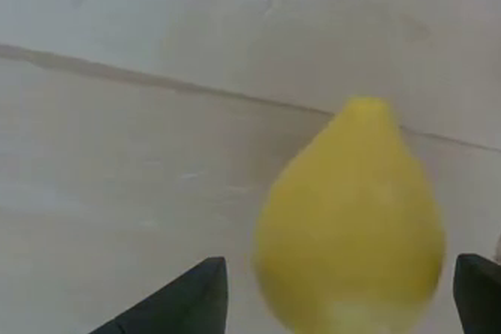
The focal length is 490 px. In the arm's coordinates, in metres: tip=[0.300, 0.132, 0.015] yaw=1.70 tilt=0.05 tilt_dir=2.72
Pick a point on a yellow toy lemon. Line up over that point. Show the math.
Yellow toy lemon: at (350, 234)
Where the gripper would land: (343, 273)
Offset right in the image ≈ 0.000 m
Offset up in the image ≈ 0.013 m
Image right, in the arm's axes = (cos(yaw), sin(yaw)) = (cos(1.70), sin(1.70)) = (-0.129, 0.992)
Image up, in the arm's axes = (-sin(yaw), cos(yaw)) = (-0.992, -0.129)
Move = offset right × image right + offset up × image up = 0.000 × (-0.129, 0.992) + 0.013 × (-0.992, -0.129) = (-0.013, -0.002) m
Goal = tip + move = (0.300, 0.132) + (-0.013, -0.002) = (0.287, 0.130) m
Distance to move = √((-0.013)² + (-0.002)²) = 0.013 m
Lined up to begin with (within 0.02 m)? 0.013 < 0.02, so yes
